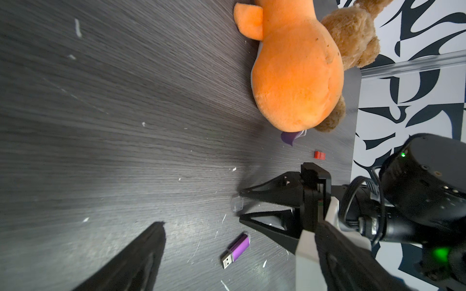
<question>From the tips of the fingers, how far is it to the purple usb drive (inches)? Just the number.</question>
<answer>5.4</answer>
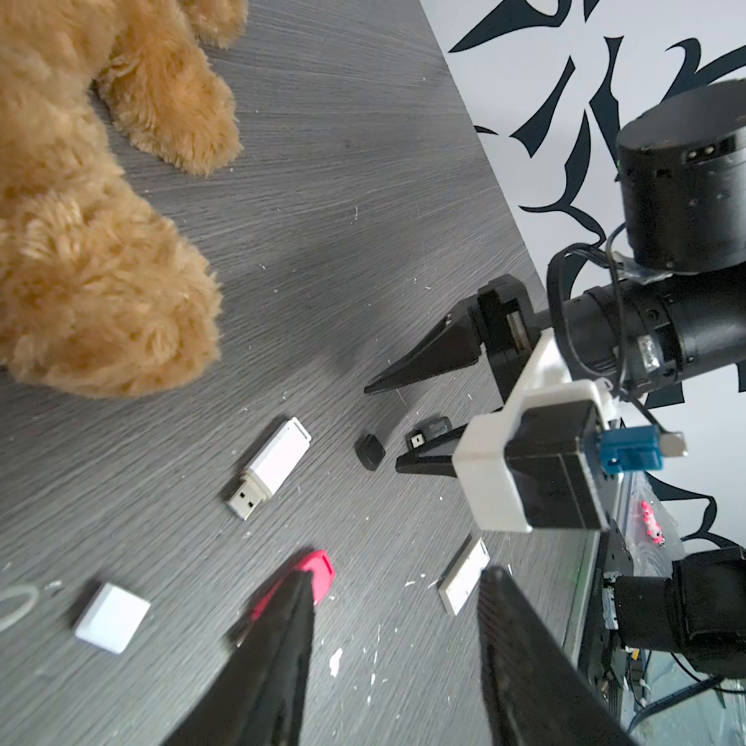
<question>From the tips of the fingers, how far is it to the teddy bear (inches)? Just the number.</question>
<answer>4.3</answer>
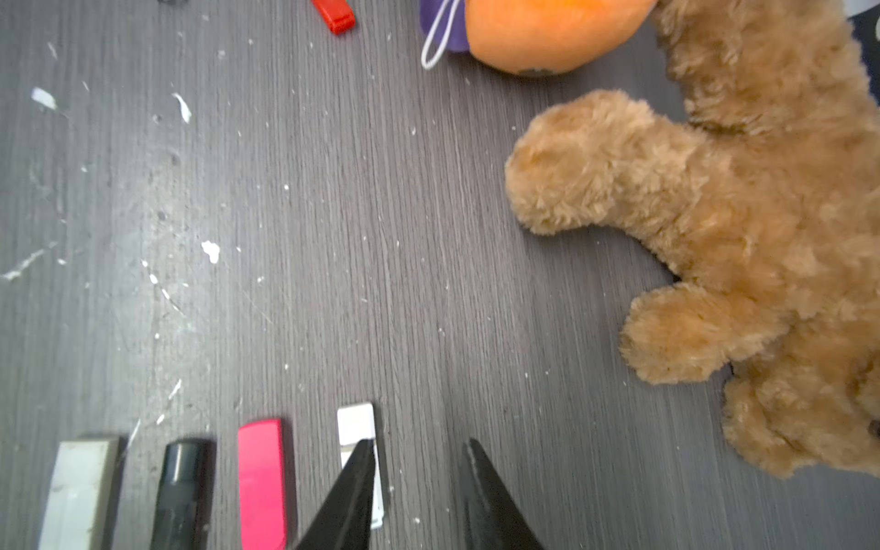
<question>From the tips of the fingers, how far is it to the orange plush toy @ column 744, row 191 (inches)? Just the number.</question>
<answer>7.9</answer>
